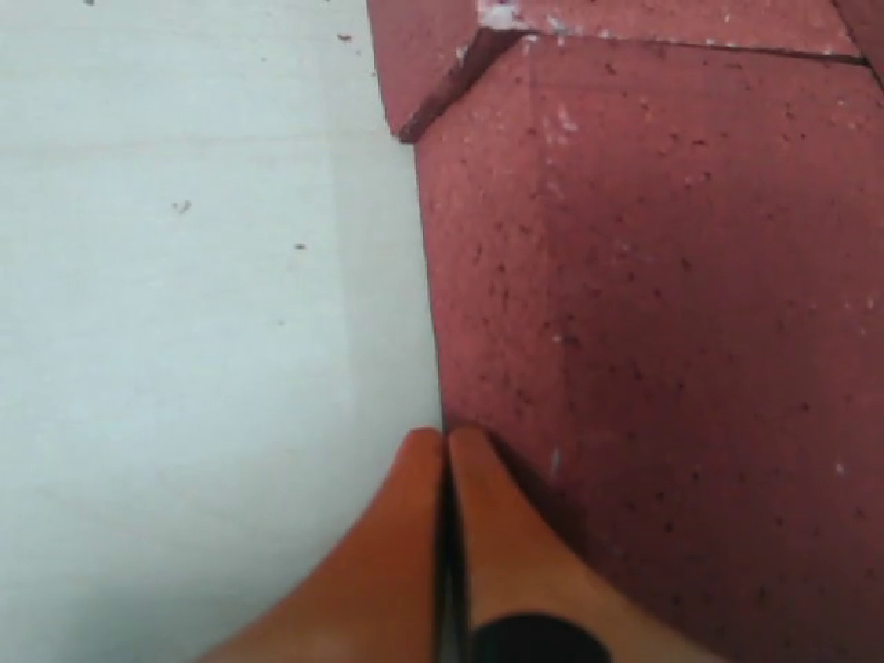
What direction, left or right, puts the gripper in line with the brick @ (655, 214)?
Right
